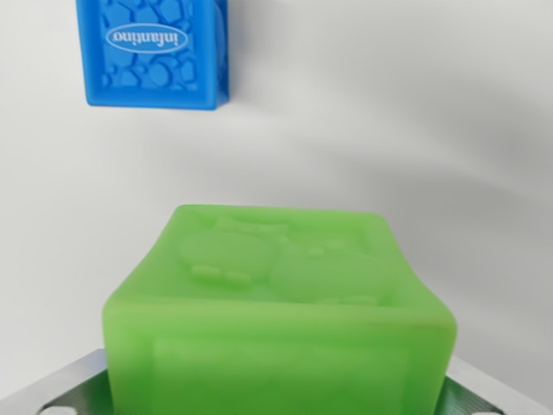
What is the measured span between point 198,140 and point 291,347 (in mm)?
178

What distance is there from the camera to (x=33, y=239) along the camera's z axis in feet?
0.83

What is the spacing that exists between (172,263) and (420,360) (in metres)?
0.05

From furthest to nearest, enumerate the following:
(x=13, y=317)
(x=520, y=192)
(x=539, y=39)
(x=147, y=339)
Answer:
(x=13, y=317)
(x=520, y=192)
(x=539, y=39)
(x=147, y=339)

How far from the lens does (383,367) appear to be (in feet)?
0.25

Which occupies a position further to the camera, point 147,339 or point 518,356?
point 518,356

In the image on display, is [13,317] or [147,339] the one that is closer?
[147,339]

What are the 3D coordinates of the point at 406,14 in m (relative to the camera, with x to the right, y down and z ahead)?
(0.061, -0.096, 0.216)

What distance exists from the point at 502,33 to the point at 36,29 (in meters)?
0.23

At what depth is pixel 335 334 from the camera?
0.237 feet

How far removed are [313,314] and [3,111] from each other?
232mm

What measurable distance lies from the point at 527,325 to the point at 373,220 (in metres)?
0.21

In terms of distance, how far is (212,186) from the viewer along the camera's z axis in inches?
9.51

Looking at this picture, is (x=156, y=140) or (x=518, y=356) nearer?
(x=156, y=140)

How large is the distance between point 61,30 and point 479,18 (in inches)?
8.16

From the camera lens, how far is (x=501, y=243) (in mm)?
248

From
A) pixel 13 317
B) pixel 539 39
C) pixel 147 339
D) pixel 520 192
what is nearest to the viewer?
pixel 147 339

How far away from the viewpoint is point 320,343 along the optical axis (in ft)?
0.24

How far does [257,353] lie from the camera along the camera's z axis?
0.07m

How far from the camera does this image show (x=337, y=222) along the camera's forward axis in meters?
0.10

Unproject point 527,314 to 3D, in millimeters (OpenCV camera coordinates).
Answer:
(144, 62, 260)

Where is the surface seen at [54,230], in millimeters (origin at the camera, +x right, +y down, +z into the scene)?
(-130, 12, 250)

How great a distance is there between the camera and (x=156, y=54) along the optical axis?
17.7cm
